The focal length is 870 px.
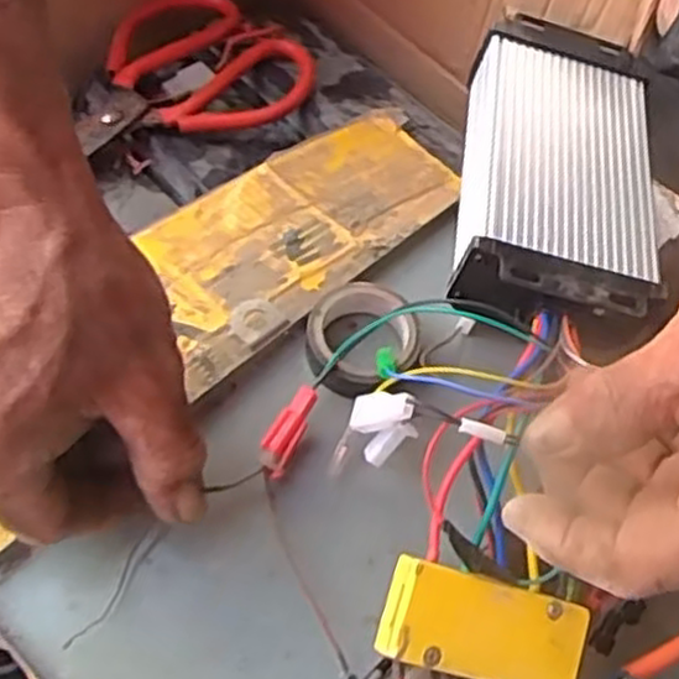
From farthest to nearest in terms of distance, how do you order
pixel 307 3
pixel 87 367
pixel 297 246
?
pixel 307 3
pixel 297 246
pixel 87 367

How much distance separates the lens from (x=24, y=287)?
0.275 meters

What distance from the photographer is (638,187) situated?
40.4 cm

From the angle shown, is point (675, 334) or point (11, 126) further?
point (11, 126)

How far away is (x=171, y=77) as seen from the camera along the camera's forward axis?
0.535 meters

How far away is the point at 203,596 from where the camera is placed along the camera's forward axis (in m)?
0.343

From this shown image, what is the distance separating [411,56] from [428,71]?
0.016m

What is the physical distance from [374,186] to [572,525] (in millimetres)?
267

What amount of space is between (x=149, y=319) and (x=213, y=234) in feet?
0.542

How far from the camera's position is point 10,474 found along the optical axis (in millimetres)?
285

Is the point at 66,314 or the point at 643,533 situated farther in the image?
the point at 66,314

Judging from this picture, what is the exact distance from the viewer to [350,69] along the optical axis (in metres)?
0.562

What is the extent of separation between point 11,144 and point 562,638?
0.260 meters

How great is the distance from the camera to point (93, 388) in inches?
11.28

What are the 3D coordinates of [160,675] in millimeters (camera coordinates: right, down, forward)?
(-64, 122, 331)

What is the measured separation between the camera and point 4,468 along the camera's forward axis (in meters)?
0.284

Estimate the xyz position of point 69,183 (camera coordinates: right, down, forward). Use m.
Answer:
(-0.082, -0.048, 0.280)

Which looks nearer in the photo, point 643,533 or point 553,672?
point 643,533

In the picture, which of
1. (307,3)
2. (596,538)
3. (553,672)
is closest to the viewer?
(596,538)

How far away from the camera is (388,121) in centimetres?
51.9

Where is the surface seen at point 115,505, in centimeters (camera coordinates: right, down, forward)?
(-7.9, 6.0, 32.9)

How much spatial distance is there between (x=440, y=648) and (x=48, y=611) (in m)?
0.144

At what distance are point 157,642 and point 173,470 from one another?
0.072m
